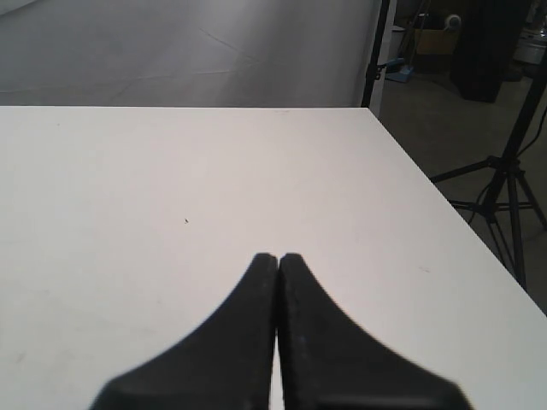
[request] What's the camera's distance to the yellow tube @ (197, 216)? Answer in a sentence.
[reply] This photo doesn't show any yellow tube.
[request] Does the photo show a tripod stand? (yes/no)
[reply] Yes
